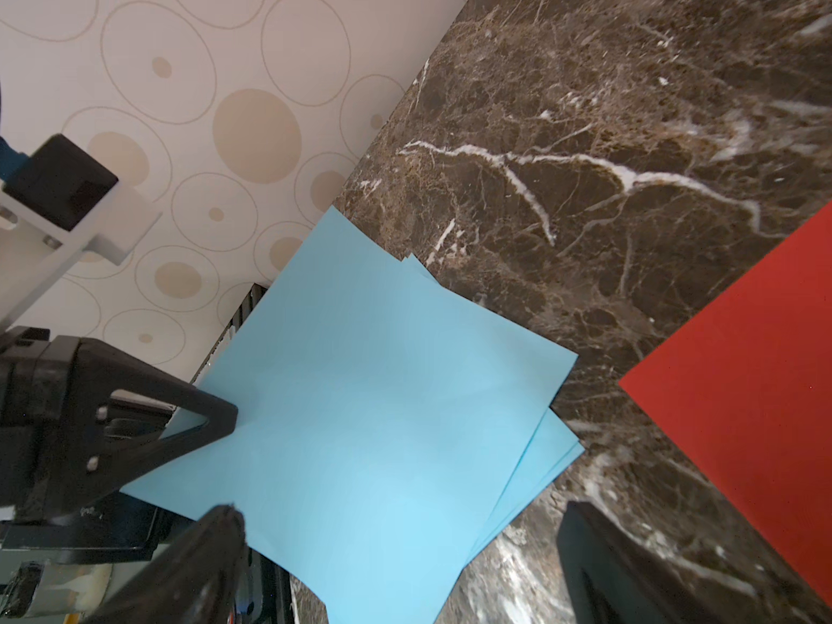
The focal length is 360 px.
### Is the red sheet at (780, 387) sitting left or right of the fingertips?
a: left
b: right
b: right

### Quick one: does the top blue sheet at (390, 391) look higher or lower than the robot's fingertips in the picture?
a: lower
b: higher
b: higher

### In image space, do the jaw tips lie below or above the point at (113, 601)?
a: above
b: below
a: above

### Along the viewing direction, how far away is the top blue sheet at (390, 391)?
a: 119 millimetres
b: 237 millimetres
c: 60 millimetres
b: 237 millimetres

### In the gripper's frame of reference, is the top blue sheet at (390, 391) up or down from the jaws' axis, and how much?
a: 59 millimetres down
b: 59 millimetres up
a: 59 millimetres down

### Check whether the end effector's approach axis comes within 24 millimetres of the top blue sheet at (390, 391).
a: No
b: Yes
a: No

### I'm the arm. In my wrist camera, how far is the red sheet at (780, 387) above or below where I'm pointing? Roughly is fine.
12 millimetres up.

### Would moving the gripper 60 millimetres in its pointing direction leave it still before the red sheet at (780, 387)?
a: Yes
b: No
b: No

